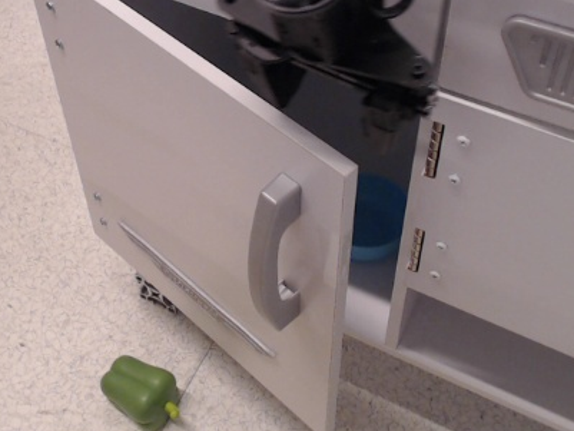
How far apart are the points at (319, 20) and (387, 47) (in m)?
0.04
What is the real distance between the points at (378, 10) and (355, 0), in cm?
2.3
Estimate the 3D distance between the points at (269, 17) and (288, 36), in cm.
2.1
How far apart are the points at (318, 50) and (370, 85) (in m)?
0.03
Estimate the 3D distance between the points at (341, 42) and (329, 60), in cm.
1.0
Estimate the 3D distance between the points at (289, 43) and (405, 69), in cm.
5.0
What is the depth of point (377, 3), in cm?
36.7
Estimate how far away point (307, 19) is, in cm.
33.8
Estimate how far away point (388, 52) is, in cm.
35.6
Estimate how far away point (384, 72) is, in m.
0.35
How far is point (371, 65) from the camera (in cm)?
35.5
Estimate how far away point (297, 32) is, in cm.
35.3
